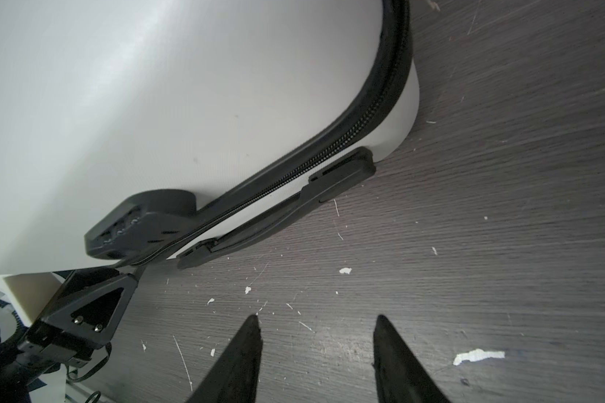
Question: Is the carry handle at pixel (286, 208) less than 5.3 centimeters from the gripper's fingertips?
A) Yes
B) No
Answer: B

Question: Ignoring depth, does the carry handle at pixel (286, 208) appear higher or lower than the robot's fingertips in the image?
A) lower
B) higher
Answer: B

